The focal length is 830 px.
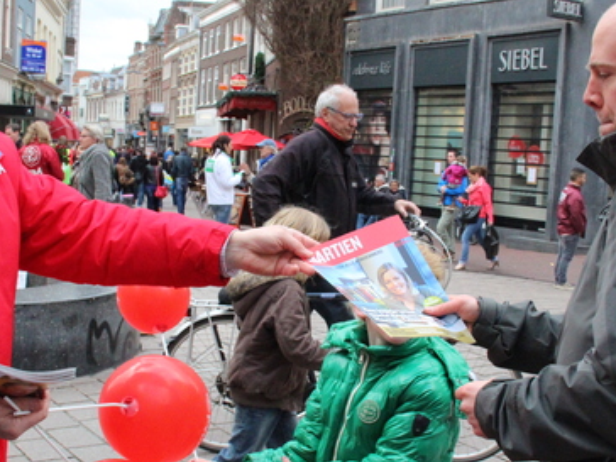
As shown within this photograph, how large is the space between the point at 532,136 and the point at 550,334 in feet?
54.2

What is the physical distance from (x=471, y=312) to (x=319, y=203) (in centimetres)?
312

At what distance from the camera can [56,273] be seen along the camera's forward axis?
2.39 m

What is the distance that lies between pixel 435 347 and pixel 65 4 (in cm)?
7253

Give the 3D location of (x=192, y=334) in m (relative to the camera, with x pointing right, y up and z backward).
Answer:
(-0.76, -0.68, -5.40)

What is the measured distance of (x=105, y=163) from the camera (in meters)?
10.9

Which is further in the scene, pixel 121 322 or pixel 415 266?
pixel 121 322

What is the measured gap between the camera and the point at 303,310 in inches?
158

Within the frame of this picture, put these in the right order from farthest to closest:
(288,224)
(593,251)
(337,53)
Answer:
(337,53), (288,224), (593,251)

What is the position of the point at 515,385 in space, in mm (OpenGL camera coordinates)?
(444, -331, -1781)

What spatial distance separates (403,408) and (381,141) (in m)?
20.1

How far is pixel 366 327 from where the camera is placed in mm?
2565

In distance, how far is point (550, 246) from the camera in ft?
56.6

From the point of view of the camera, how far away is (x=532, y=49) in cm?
1780

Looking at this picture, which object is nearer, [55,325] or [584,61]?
[55,325]

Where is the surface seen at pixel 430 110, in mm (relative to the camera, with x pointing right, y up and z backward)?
(2991, 2927, -20515)

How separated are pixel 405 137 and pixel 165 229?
1898 cm

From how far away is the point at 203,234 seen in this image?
7.82 ft

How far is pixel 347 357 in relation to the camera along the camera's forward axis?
2560 mm

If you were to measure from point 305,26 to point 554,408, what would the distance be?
74.4ft

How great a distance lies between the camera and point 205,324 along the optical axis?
536 cm

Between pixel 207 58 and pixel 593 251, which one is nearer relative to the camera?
pixel 593 251

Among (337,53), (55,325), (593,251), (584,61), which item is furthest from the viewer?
(337,53)
